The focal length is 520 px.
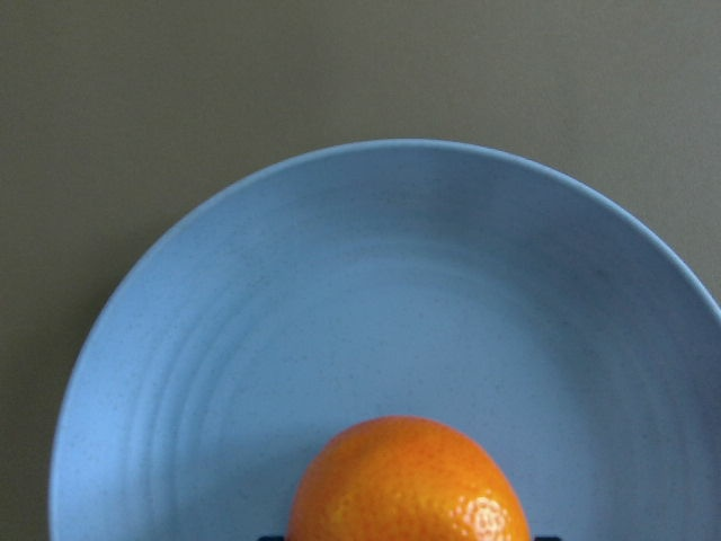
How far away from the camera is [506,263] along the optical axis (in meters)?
0.18

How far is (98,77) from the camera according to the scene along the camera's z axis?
0.21m

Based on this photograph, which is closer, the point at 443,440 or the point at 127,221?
the point at 443,440

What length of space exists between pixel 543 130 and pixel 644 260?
0.06 m

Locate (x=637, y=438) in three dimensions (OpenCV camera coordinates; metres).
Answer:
(0.093, 0.057, 0.175)

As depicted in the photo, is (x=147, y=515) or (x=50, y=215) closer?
(x=147, y=515)

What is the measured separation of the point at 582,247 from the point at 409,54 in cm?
9.8

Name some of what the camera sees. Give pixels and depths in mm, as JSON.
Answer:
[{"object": "plate", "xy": [339, 283], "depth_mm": 191}, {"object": "orange", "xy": [411, 486], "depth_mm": 124}]

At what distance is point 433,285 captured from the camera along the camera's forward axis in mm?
188

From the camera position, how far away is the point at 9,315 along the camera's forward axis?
8.19 inches

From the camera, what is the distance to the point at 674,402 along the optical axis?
0.17m

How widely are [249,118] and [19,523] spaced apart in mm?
183

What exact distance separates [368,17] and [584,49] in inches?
3.27

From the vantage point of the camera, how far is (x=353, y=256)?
0.19 metres

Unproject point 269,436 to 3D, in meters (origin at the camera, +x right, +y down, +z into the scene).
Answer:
(-0.034, 0.061, 0.190)

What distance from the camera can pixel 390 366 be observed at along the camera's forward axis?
0.19 meters

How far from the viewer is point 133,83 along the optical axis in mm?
211
